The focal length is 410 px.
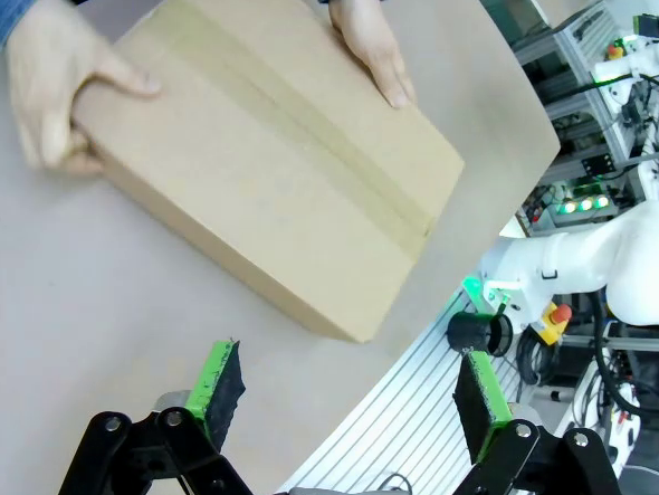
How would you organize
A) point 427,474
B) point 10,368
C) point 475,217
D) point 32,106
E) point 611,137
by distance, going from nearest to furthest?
point 32,106, point 10,368, point 475,217, point 427,474, point 611,137

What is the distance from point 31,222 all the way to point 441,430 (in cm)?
76.6

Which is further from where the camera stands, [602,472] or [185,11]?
[185,11]

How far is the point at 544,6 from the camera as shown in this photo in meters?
1.170

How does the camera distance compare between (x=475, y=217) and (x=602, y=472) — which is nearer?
(x=602, y=472)

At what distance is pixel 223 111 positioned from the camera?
32.2 centimetres

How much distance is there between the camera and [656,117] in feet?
5.080

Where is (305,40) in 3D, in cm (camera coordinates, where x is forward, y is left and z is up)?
(36.6, 2.4, 20.5)

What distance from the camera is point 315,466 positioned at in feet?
1.961

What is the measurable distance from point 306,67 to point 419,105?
263mm

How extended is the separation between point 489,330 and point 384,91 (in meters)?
0.518

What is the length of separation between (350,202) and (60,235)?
288mm

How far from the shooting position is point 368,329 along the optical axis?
1.234 feet

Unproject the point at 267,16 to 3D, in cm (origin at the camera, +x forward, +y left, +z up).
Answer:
(34.9, 6.0, 22.6)

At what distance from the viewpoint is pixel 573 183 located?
1.993 metres

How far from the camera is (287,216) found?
34.3cm

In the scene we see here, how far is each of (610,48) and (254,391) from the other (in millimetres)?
2049

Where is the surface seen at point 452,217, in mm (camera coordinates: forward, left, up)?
(584, -183, 45)

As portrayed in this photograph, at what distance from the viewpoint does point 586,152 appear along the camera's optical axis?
152.4cm

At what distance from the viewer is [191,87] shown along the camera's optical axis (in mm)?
309

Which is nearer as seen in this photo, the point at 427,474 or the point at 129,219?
the point at 129,219

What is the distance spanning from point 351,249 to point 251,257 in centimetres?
9.5

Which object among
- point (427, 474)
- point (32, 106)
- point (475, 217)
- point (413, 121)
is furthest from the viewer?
point (427, 474)
